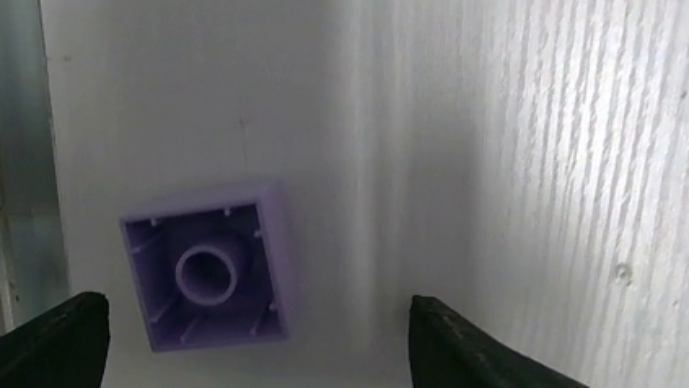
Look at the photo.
### Compute the lateral displacement of the purple brick from the center of the fingertips.
For the purple brick: 0.9 cm left.

